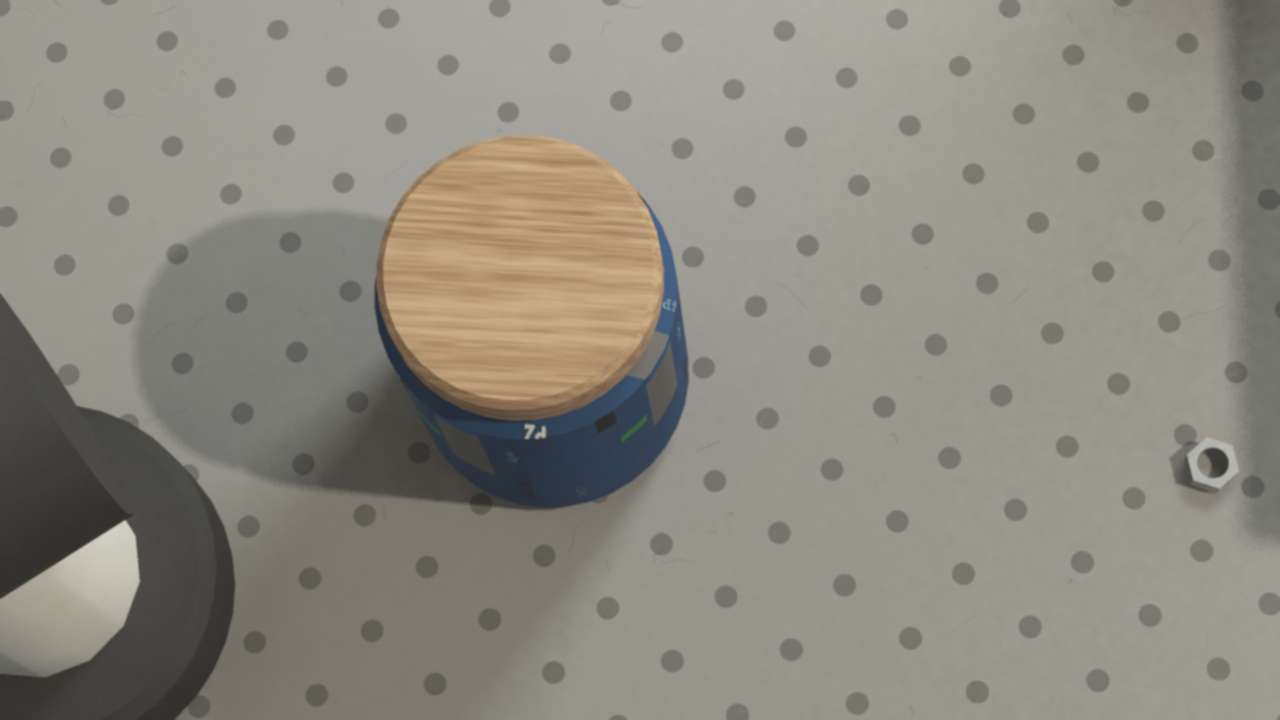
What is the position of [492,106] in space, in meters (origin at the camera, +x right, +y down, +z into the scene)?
(-0.043, -0.074, 0.830)

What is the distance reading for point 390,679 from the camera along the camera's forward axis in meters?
0.79

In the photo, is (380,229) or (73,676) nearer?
(73,676)

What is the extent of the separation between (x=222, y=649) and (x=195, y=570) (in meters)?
0.04

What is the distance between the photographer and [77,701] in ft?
2.48

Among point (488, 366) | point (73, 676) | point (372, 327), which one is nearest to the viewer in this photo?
point (488, 366)

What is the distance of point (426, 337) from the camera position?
0.70 metres

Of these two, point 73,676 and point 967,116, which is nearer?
point 73,676

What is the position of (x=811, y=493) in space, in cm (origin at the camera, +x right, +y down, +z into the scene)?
(4.8, 3.7, 79.5)

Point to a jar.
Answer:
[534, 320]

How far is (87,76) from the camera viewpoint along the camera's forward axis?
33.02 inches

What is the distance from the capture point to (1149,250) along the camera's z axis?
80.8 centimetres

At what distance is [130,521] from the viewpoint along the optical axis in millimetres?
767

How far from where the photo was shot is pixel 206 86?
0.84 metres

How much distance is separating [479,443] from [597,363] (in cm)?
4.8

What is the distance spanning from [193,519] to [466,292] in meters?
0.12

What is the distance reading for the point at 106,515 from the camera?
637 millimetres

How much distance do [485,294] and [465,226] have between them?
0.02 m
